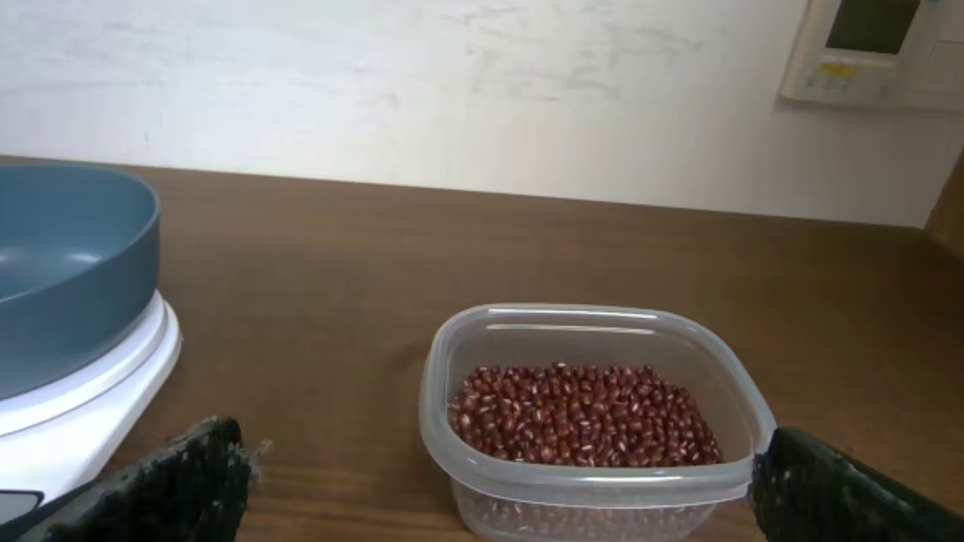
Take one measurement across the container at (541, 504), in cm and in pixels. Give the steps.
Actual size ≈ 15.7 cm
Edge pixels: (421, 425), (773, 425)
Size in the image = 773 − 421 = 352 px
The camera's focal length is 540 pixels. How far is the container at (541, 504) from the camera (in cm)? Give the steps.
Distance = focal length × actual size / size in the image = 540 × 15.7 / 352 = 24.1 cm
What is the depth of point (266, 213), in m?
0.529
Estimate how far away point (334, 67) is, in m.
0.554
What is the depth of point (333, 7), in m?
0.527
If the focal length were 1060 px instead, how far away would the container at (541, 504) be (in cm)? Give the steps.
Distance = focal length × actual size / size in the image = 1060 × 15.7 / 352 = 47.3 cm
